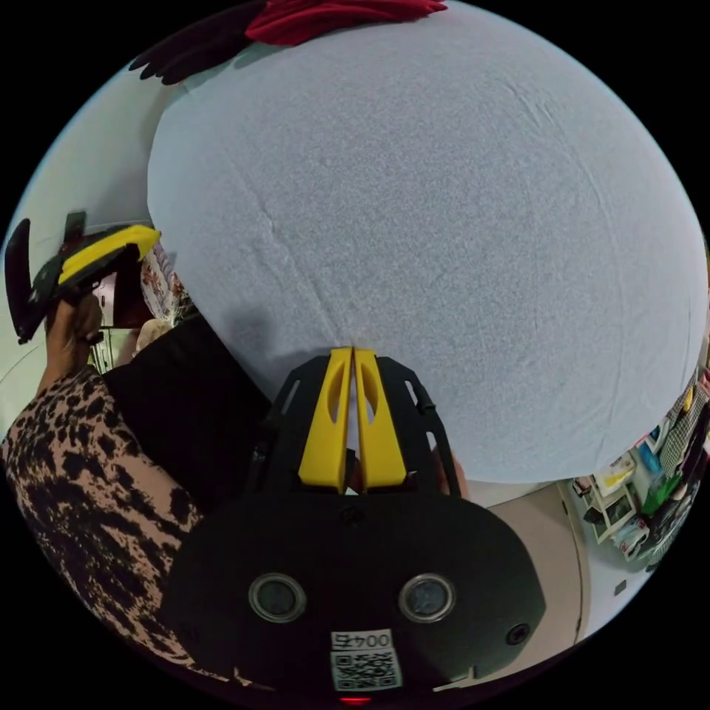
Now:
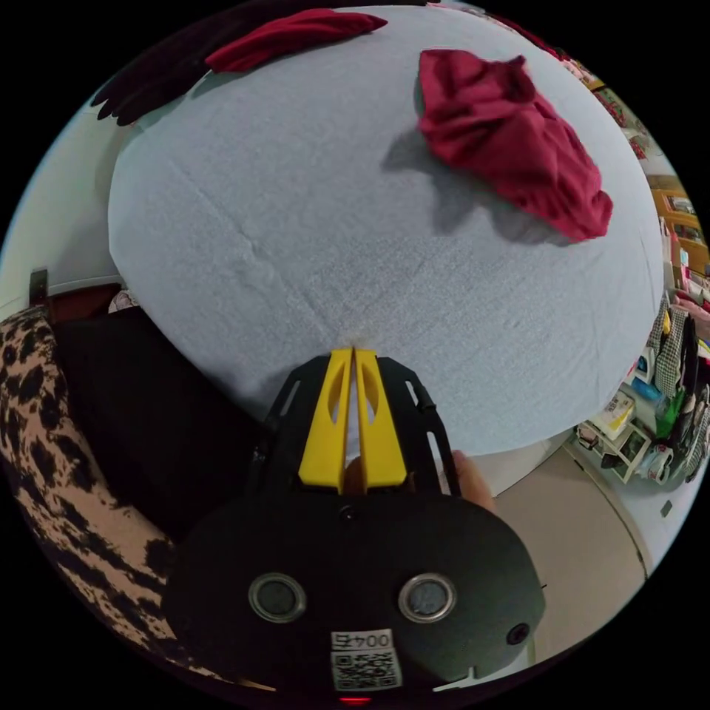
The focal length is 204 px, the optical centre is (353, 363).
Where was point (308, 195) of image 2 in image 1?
[333, 181]
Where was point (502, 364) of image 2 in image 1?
[503, 400]
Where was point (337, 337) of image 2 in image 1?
[339, 332]
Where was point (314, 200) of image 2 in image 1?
[339, 188]
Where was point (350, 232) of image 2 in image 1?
[370, 228]
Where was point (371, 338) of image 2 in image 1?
[372, 341]
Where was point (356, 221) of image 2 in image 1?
[379, 217]
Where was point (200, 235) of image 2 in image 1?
[226, 206]
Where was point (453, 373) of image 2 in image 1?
[448, 395]
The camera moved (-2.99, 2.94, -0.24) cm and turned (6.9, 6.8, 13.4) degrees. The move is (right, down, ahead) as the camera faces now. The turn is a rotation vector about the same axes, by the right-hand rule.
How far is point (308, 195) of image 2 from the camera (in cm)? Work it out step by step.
Match in image 1: (333, 181)
Lens distortion: too large to triangulate
Depth by eye ≈ 17.2 cm
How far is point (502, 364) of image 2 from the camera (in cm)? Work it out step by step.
Match in image 1: (503, 400)
Lens distortion: too large to triangulate
Depth by eye ≈ 23.2 cm
